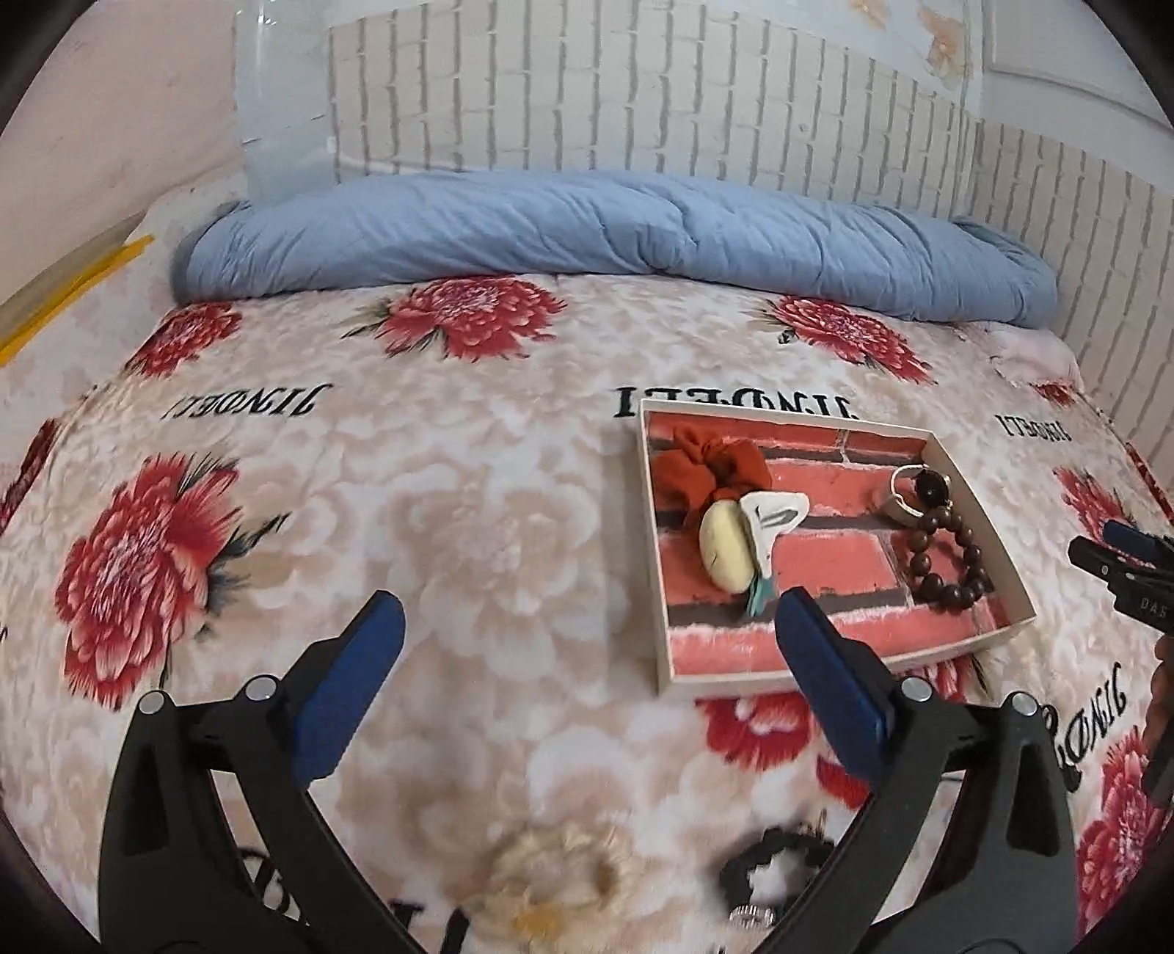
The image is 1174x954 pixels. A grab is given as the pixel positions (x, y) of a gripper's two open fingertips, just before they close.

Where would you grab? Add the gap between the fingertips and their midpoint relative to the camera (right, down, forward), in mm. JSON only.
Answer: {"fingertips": [[638, 703], [686, 660]], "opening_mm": 38, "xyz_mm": [41, 116, 224]}

